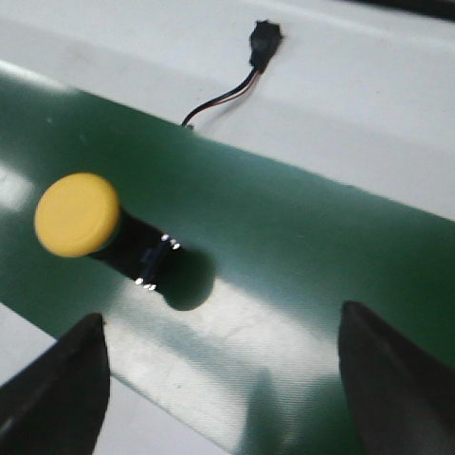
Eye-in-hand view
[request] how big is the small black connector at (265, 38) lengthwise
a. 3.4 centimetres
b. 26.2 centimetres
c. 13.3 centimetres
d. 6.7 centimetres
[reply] a. 3.4 centimetres
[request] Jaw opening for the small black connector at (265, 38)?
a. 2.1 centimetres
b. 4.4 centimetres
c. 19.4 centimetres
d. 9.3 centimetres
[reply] a. 2.1 centimetres
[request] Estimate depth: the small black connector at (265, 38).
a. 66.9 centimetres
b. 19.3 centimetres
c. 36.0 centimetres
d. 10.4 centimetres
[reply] c. 36.0 centimetres
